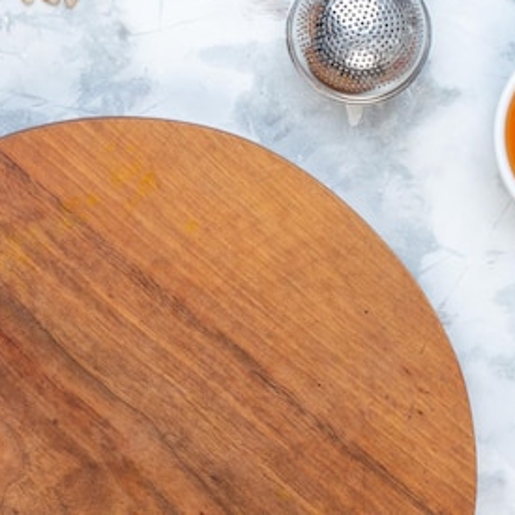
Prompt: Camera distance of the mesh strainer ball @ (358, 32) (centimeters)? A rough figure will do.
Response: 64

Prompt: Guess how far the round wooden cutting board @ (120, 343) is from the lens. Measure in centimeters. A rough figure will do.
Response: 63

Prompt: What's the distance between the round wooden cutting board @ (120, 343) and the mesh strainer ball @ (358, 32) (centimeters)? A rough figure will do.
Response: 13

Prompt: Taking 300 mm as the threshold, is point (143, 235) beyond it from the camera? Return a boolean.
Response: True

